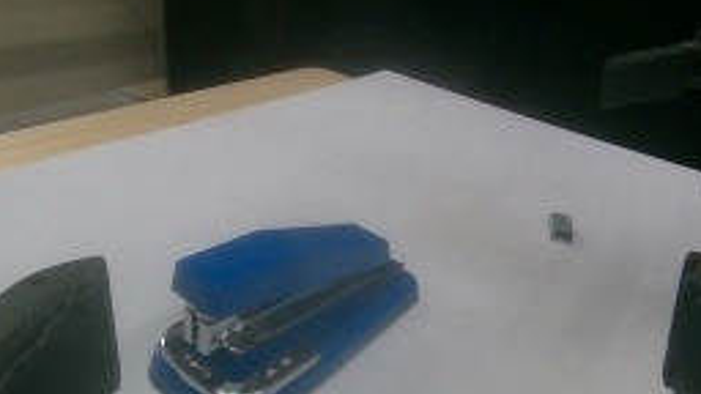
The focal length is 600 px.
From where the picture was taken, the blue stapler is about 23.7 cm away.
In the real world, the longest dimension of the blue stapler is about 11.2 cm.
